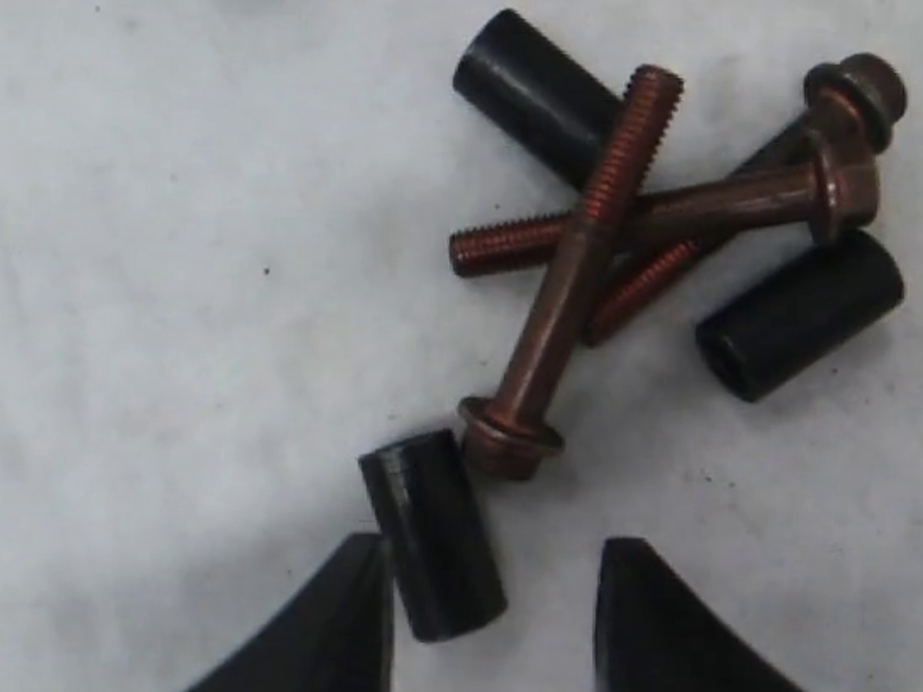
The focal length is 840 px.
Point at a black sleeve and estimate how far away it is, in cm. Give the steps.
Location: (433, 535)
Edges: (404, 438), (466, 632)
Apparent size = sqrt((466 - 404)^2 + (632 - 438)^2) = 204 px
Real size ≈ 3.4 cm
Depth = focal length * real size / apparent size = 840 * 3.4 / 204 = 14.0 cm
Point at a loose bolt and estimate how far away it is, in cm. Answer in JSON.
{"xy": [570, 280], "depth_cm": 14.2}
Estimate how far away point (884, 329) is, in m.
0.164
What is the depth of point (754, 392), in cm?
15.2
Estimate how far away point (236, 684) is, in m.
0.076
